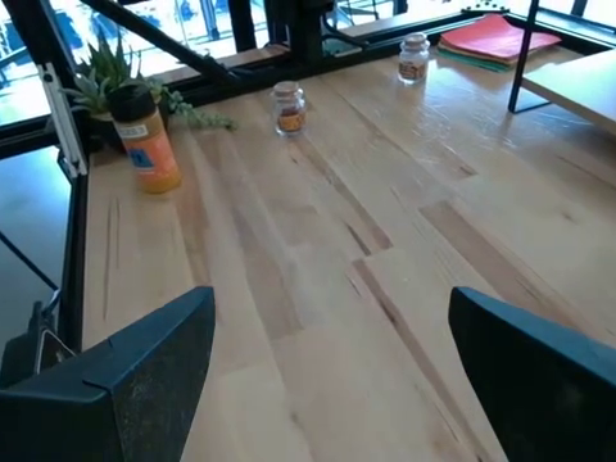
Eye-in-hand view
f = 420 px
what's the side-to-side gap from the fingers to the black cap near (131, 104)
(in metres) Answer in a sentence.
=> The left-right offset of the black cap near (131, 104) with respect to the end effector is 0.174 m to the left.
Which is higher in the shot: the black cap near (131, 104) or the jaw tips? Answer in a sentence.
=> The black cap near (131, 104) is higher in the shot.
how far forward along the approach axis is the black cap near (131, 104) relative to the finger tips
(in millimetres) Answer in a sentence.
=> The forward offset of the black cap near (131, 104) from the gripper's fingertips along the approach axis is 334 mm.
